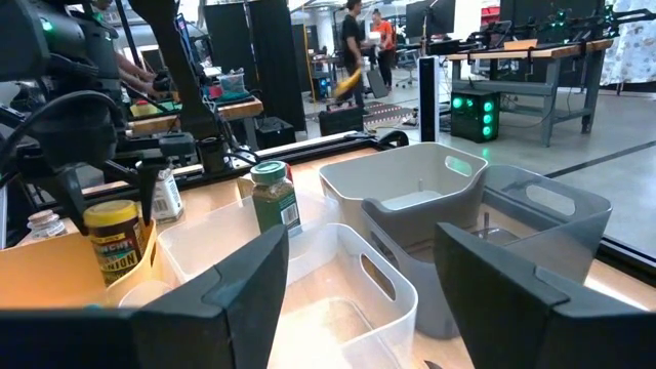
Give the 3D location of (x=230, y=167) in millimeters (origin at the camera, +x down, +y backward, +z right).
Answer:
(-39, -764, -222)

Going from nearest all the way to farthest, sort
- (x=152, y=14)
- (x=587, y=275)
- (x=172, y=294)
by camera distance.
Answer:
(x=172, y=294) → (x=587, y=275) → (x=152, y=14)

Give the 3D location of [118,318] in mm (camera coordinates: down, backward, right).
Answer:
(14, -34, -22)

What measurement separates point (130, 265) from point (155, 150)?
128 millimetres

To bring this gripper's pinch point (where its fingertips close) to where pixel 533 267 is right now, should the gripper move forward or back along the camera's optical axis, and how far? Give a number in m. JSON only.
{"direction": "back", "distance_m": 0.035}

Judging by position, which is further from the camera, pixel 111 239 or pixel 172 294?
pixel 111 239

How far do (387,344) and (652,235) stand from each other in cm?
199.2

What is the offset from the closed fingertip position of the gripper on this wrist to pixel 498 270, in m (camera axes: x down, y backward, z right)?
(0.000, 0.037, 0.027)

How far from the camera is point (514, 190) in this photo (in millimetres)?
388

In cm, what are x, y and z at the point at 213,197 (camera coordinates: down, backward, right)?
(2.5, -66.8, -22.7)

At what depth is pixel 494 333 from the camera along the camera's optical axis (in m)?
0.075

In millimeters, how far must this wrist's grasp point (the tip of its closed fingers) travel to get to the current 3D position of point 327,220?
284

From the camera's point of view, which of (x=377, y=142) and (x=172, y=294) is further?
(x=377, y=142)

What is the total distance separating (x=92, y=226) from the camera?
335 mm

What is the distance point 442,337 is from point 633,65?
4367 millimetres

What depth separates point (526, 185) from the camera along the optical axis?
1.220ft

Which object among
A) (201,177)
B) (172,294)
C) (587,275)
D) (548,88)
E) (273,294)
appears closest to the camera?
(172,294)

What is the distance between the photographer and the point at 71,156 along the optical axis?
29.2 cm

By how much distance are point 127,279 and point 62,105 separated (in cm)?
15.9

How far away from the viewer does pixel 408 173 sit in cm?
54.0

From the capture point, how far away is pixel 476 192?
39.7 centimetres

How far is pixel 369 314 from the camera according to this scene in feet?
1.024

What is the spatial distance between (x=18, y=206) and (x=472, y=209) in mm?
794

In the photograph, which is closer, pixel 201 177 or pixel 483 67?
pixel 201 177

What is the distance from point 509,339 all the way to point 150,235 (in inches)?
14.73

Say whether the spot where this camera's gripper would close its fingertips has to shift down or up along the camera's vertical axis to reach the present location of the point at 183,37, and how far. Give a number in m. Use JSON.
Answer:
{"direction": "up", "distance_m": 0.289}

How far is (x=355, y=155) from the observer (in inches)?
34.32
